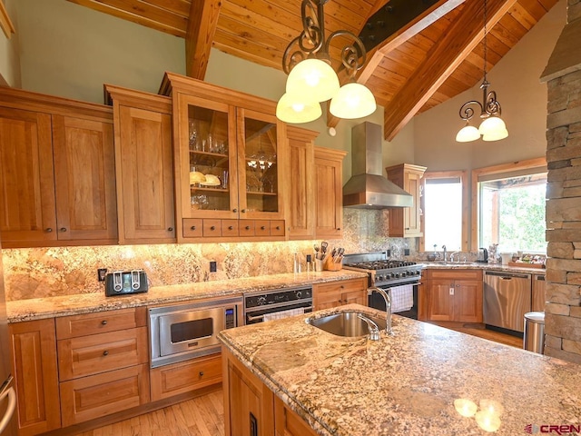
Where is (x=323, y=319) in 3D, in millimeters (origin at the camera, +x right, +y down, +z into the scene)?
(204, 623, 1659)

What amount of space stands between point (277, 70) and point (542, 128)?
3.67 metres

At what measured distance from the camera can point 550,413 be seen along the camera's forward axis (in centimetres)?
75

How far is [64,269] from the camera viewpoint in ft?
7.50

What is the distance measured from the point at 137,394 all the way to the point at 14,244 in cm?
141

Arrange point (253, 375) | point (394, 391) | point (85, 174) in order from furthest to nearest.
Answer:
point (85, 174) > point (253, 375) > point (394, 391)

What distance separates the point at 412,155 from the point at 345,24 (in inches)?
103

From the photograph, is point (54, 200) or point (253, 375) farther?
point (54, 200)

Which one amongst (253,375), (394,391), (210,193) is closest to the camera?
(394,391)

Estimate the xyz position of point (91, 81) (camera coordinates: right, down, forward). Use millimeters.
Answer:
(-1807, -1239, 2445)

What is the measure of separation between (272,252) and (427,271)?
2.43 meters

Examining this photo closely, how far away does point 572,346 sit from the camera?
166cm

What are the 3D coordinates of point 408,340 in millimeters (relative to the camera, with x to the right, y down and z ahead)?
(568, 586, 1294)

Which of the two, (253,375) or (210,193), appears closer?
(253,375)

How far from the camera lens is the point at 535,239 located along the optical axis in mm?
3945

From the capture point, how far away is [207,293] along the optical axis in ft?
7.64

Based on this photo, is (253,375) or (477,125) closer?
(253,375)

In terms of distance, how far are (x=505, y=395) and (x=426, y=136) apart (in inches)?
186

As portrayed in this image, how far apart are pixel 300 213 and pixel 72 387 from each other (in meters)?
2.42

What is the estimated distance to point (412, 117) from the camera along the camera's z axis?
4703 mm

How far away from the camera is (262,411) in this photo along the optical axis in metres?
1.09

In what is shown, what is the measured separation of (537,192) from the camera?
12.9 feet

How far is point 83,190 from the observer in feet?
7.04
